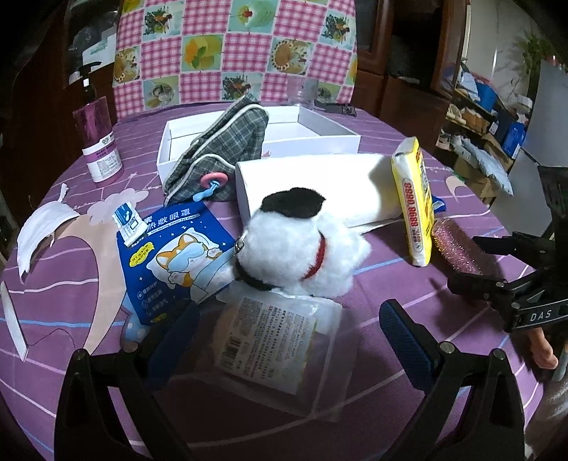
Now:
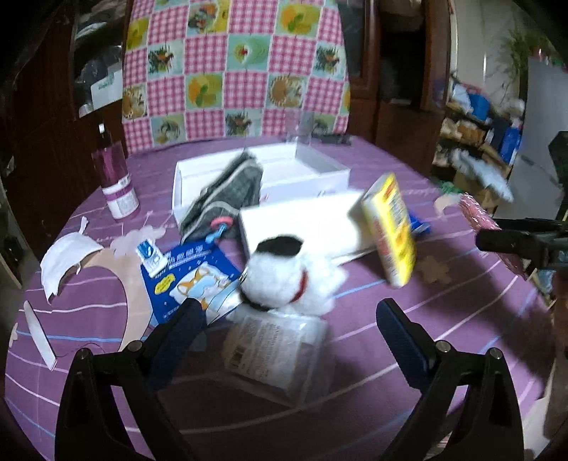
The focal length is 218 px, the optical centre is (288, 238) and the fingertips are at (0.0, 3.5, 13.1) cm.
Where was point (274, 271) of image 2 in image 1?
[284, 237]
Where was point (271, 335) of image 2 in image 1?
[275, 323]
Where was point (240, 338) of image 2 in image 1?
[235, 326]
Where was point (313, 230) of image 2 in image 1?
[329, 189]
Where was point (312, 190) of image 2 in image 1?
[320, 151]
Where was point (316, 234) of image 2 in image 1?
[333, 195]
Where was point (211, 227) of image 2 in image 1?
[201, 185]
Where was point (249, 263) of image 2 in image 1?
[250, 225]
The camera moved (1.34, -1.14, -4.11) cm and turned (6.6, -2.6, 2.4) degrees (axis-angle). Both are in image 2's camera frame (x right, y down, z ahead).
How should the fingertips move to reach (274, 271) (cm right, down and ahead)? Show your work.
Match in image 1: (284, 237)
Lens distortion: small
Corrected for the turn = (284, 237) rotated by (-6.6, 2.6, -2.4) degrees = (294, 262)
Disparity in x = 294 − 274 = 20 px
Pixels from centre = 294 − 288 = 6 px
Depth = (focal length × move right − pixels from centre × move ahead) ÷ disparity = (218 × 1.34 − 6 × (-4.11)) ÷ 20 = (292.12 − (-24.66)) ÷ 20 = 316.78 ÷ 20 = 15.8 cm
Right of the camera = (x − centre x) × depth ÷ focal length = (274 − 288) × 15.8 ÷ 218 = -1.0 cm
Down from the camera = (y − centre y) × depth ÷ focal length = (271 − 238) × 15.8 ÷ 218 = 2.4 cm
Offset = (right, down, depth) − fingertips = (-1.0, 2.4, 15.8) − (0.0, 3.5, 13.1) = (-1.0, -1.1, 2.7) cm
Is that point where the fingertips would close? no
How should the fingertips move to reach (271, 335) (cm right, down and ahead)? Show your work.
Match in image 1: (275, 323)
Lens distortion: too large to triangulate
Estimated depth ≈ 15.7 cm
Right of the camera ≈ -1.3 cm
Down from the camera ≈ 7.6 cm
Offset = (right, down, depth) − fingertips = (-1.3, 7.6, 15.7) − (0.0, 3.5, 13.1) = (-1.3, 4.1, 2.6) cm
Is that point where the fingertips would close? no
